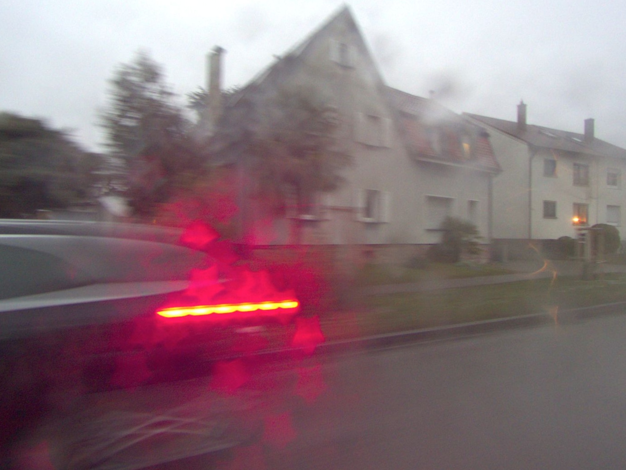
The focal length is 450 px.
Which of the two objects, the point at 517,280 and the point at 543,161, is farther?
the point at 543,161

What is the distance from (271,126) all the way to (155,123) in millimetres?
3687

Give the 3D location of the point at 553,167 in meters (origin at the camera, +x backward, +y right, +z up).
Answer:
(-32.65, 16.93, 4.57)

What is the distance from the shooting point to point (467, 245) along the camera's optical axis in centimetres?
2026

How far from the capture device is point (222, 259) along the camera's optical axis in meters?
3.19

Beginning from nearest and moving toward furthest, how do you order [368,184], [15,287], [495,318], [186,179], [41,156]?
[15,287] < [495,318] < [41,156] < [186,179] < [368,184]

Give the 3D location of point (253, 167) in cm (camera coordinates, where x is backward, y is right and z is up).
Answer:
(-1363, -184, 200)

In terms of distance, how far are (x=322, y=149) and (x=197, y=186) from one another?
356 cm

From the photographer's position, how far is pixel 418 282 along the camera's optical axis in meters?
12.7

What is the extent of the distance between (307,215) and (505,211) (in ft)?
69.9

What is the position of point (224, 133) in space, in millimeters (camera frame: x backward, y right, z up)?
(-15651, -3148, 3453)

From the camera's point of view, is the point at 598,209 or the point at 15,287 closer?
the point at 15,287

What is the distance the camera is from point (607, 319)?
8.74 meters

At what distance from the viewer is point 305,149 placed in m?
13.3

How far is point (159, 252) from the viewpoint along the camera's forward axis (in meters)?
3.18

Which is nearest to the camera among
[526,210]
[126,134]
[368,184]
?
[126,134]

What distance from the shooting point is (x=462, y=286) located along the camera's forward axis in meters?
11.3

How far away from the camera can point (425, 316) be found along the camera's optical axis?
25.4 ft

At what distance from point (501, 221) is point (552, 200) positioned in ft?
12.6

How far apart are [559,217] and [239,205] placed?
26.8 metres

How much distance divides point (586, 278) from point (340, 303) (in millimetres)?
8812

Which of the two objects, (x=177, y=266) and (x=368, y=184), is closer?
(x=177, y=266)

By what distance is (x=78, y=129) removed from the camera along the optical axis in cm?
1049
